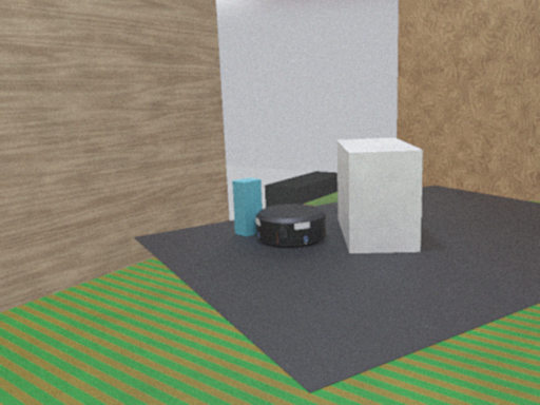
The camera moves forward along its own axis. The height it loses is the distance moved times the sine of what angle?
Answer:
12°.
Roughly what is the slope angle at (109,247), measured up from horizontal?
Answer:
90°.
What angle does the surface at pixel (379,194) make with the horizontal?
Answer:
90°.
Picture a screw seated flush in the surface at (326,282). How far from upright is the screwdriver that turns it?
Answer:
0°.
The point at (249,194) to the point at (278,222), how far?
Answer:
7 centimetres.
